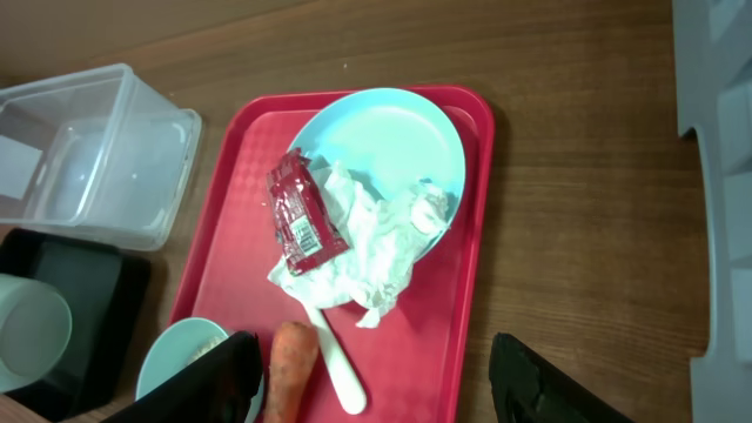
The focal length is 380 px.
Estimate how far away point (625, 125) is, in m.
0.292
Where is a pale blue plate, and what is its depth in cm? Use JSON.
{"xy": [382, 131], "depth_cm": 36.9}
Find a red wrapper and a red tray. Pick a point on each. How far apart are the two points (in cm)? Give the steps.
Red wrapper: pixel (309, 236), depth ≈ 32.3 cm
Red tray: pixel (405, 354), depth ≈ 30.3 cm
Difference in the image plane ≈ 12.2 cm
Depth difference = 32.3 − 30.3 = 2.0 cm
Distance = √(difference in the image plane² + depth difference²) = √(12.2² + 2.0²) = 12.4 cm
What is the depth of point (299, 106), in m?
0.422
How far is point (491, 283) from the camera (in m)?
0.296
